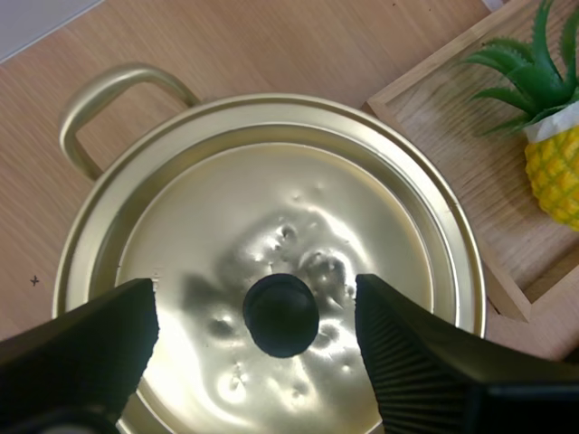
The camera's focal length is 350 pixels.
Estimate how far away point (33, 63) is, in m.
0.209
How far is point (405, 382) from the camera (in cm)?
7.9
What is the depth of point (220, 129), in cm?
14.0
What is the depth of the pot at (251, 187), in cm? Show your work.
True size ≈ 16.5 cm
Edges: (64, 249), (476, 249)
Size in pixels = 476 - 64 = 412 px
Distance from the camera = focal length * true size / size in pixels = 350 * 16.5 / 412 = 14.0 cm
